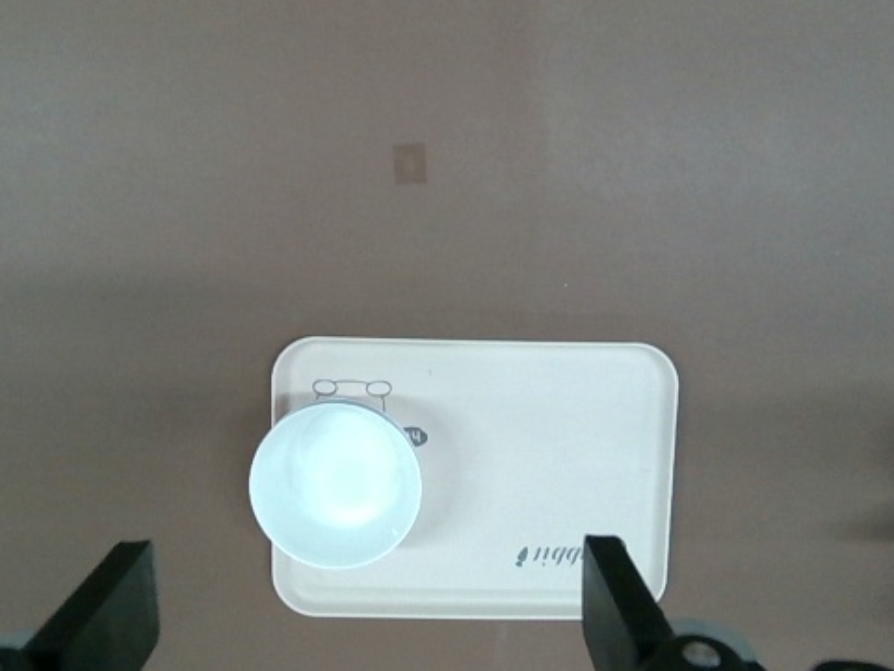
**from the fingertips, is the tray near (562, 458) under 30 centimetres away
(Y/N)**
N.

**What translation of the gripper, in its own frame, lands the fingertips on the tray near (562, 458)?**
Right 12.1 centimetres, down 11.0 centimetres, forward 38.3 centimetres.

